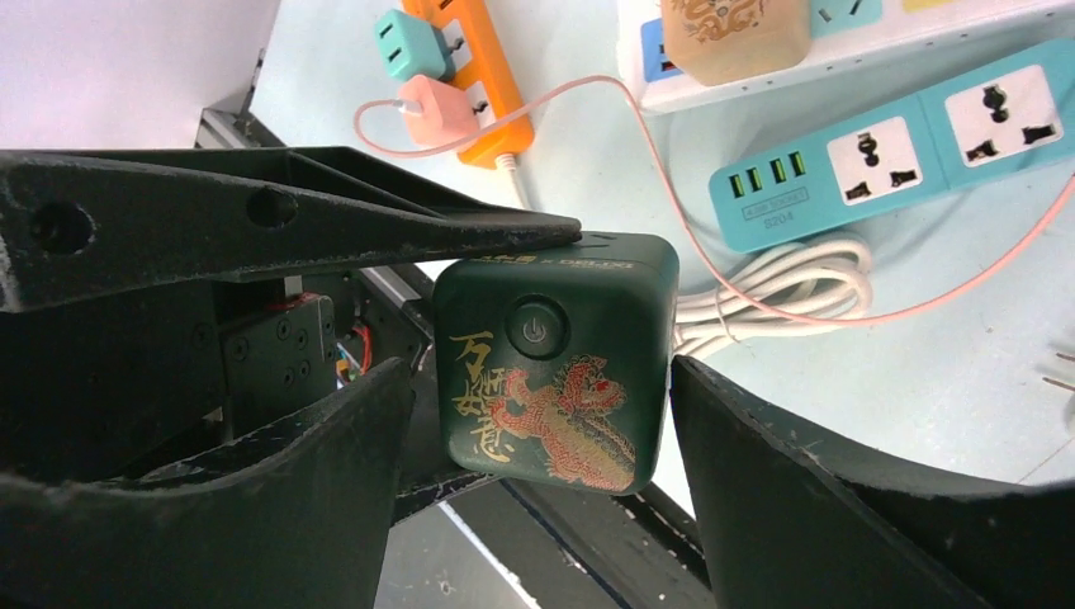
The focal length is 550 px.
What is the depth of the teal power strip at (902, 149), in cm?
25.6
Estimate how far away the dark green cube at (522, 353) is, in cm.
13.2
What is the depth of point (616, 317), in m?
0.119
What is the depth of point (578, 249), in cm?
14.1
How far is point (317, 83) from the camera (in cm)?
50.8
